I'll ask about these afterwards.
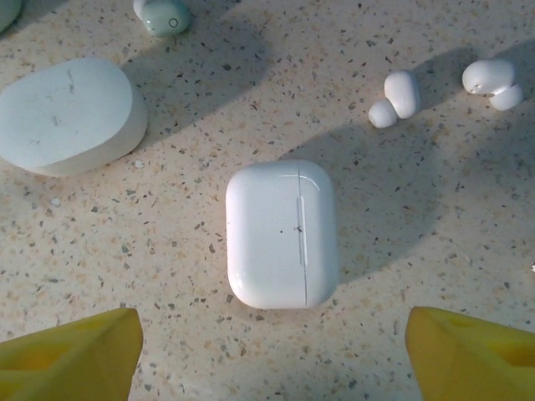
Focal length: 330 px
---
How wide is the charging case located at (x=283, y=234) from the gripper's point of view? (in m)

0.042

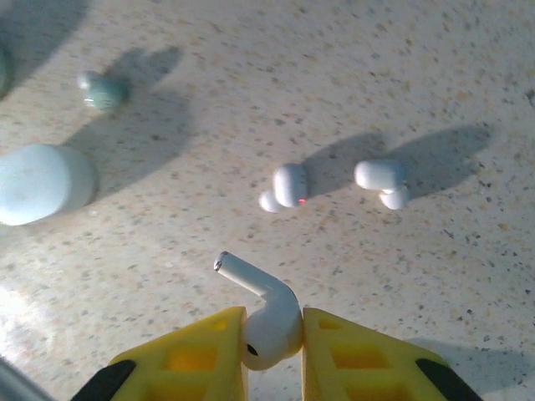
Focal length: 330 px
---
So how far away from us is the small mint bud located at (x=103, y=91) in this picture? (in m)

0.174

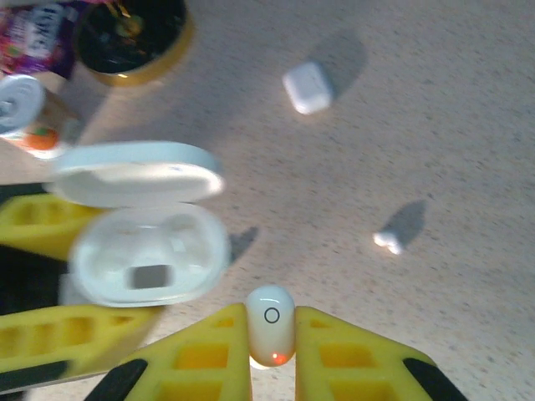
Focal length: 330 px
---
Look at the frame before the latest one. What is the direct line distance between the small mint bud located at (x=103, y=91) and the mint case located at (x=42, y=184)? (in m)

0.059

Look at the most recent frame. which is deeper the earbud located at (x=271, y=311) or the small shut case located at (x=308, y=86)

small shut case

